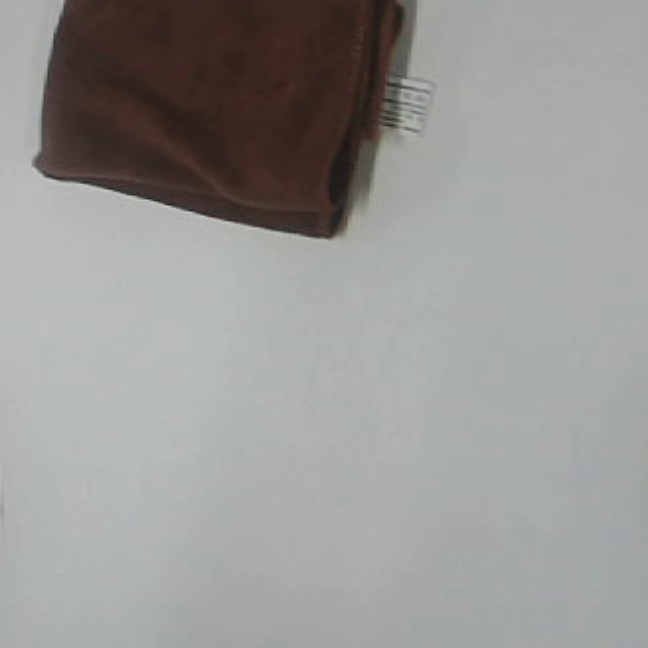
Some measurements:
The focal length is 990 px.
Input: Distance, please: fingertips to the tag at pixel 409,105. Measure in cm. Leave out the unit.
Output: 32.6
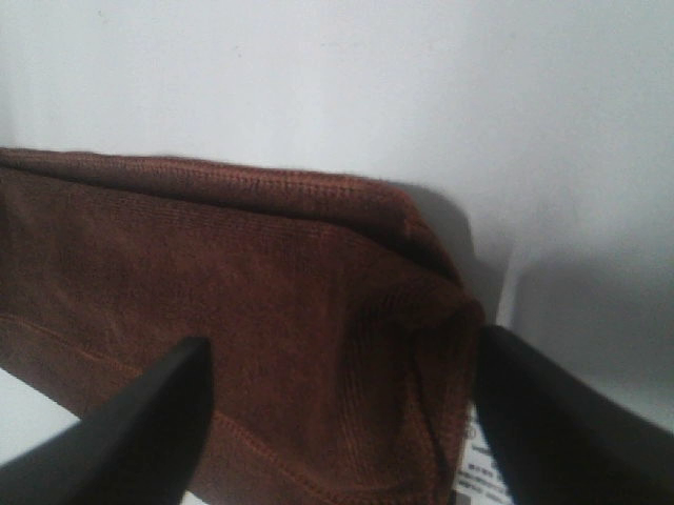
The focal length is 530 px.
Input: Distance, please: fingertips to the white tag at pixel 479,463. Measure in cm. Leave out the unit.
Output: 5.7
